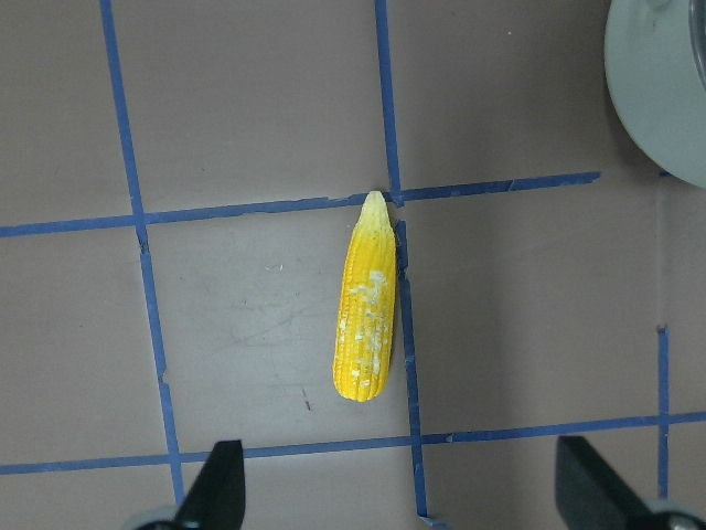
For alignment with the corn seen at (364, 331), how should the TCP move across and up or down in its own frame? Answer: 0.5 cm to the left, then 2.9 cm down
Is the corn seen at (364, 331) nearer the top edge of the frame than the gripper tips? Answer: Yes
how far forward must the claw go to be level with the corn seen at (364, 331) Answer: Approximately 28.1 cm
